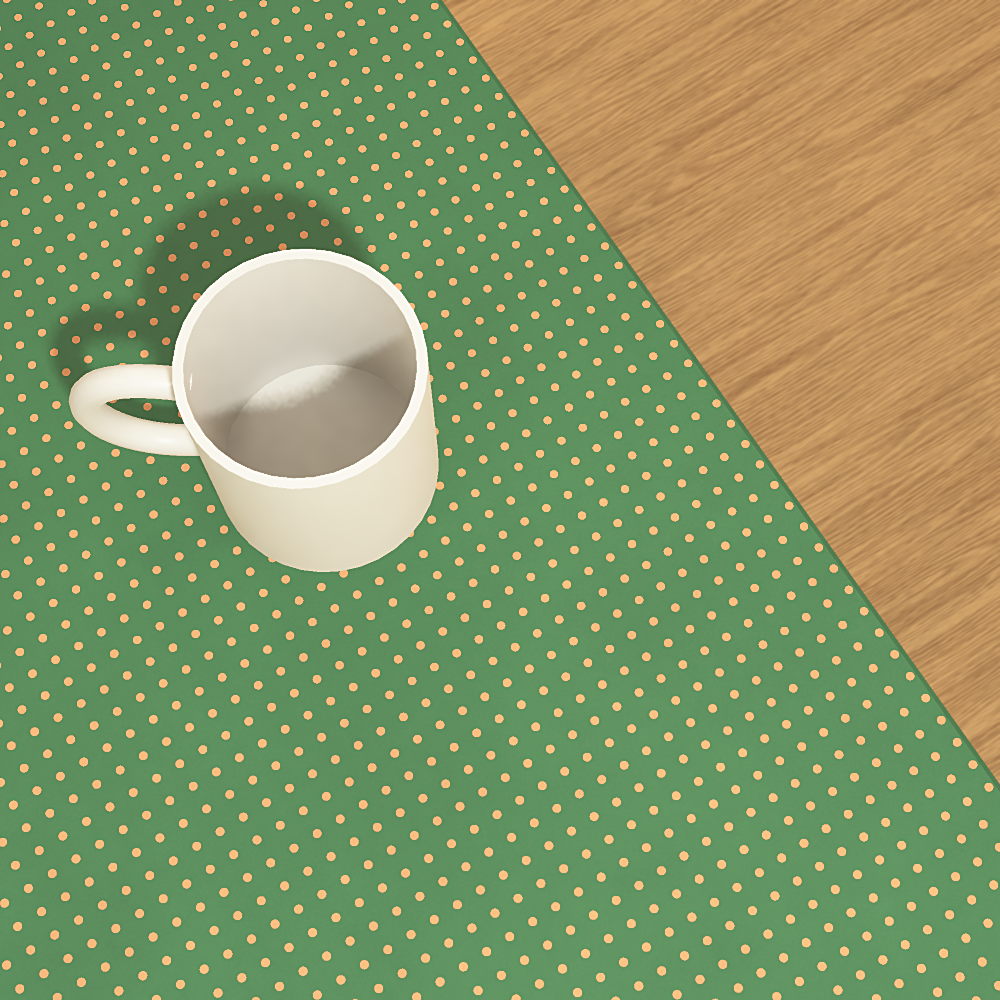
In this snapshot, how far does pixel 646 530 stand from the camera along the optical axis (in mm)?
649

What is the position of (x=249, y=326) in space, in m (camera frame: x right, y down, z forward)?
(-0.075, -0.052, 0.612)

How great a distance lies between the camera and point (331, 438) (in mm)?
654

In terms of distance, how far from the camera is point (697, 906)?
0.615 metres

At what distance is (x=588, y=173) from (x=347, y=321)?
0.953 m

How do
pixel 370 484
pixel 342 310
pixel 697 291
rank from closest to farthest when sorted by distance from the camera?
pixel 370 484 < pixel 342 310 < pixel 697 291

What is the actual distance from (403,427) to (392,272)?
0.124 metres

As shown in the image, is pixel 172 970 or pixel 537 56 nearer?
pixel 172 970

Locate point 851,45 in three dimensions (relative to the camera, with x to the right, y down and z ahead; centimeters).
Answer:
(27.2, -35.2, 157.8)

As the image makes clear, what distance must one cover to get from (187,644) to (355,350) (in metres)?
0.107

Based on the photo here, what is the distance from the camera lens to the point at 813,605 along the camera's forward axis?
641 mm

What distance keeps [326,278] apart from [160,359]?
0.321ft

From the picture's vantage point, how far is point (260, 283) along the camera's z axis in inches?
23.21

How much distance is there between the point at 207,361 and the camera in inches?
23.65

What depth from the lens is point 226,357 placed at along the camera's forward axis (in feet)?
2.020

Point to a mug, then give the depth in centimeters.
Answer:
(293, 407), 65.7 centimeters

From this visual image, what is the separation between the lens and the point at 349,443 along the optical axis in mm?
654

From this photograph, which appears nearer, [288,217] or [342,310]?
[342,310]
